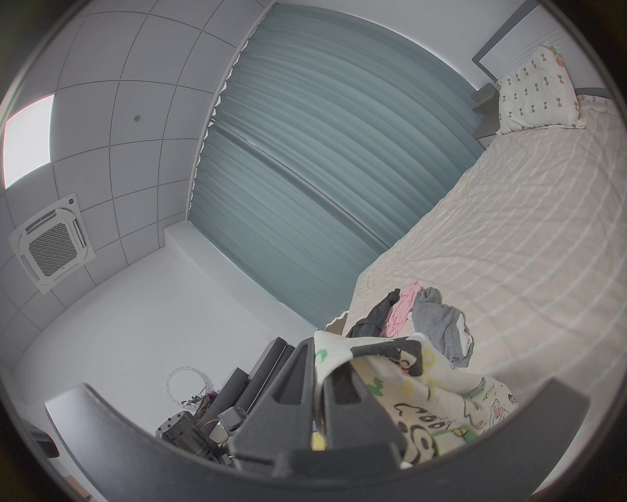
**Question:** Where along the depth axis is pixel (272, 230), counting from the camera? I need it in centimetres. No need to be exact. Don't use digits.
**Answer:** One hundred ninety-seven centimetres

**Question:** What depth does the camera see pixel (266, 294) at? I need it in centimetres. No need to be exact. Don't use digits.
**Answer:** Two hundred forty-three centimetres

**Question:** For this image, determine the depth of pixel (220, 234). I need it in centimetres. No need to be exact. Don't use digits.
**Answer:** Two hundred thirty-one centimetres

